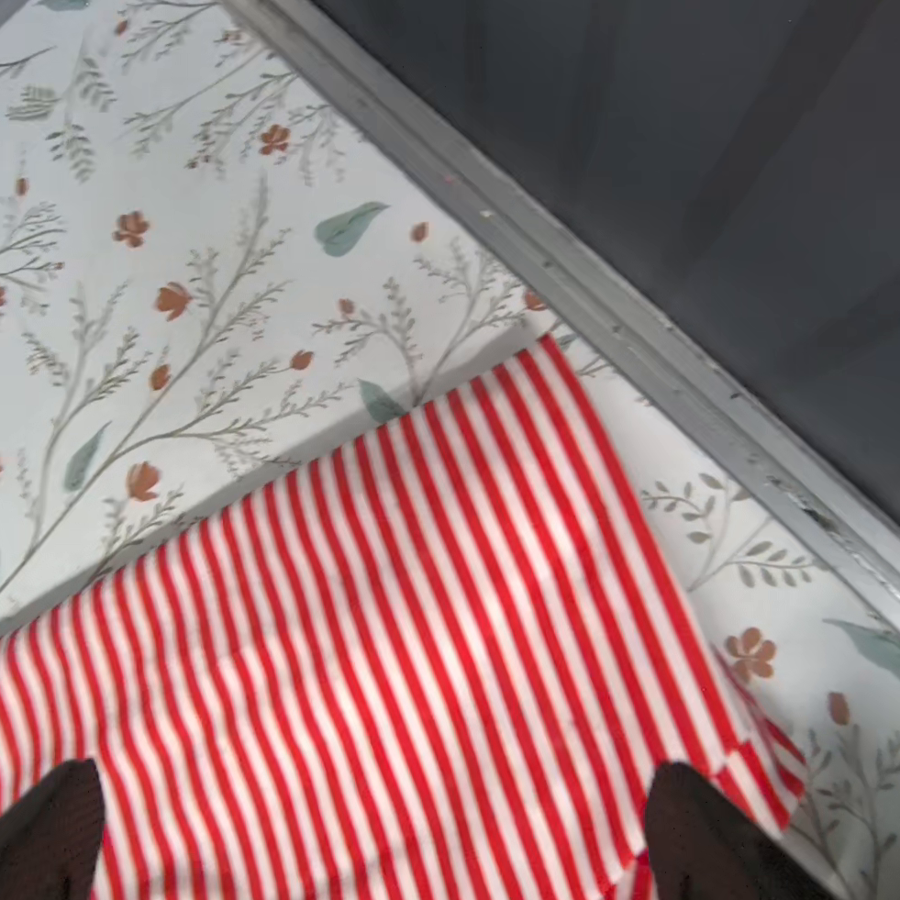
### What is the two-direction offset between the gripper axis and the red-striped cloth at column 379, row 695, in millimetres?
left by 1 mm, down by 85 mm

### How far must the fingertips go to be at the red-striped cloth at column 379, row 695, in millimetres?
~130 mm

